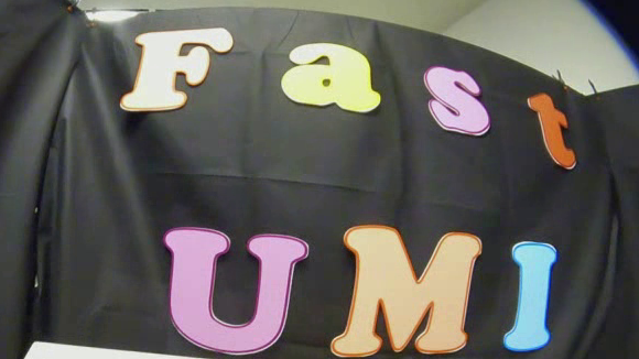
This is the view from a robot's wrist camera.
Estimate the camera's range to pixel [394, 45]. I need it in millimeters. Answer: 871
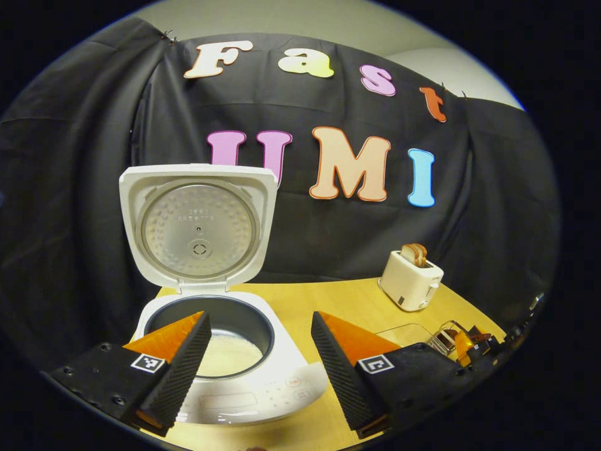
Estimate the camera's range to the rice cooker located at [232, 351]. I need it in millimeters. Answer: 274
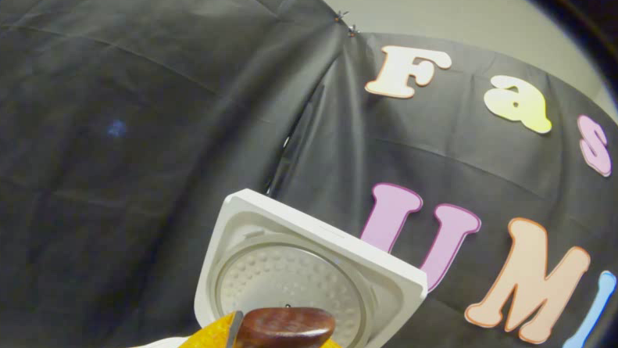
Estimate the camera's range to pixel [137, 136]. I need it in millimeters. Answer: 560
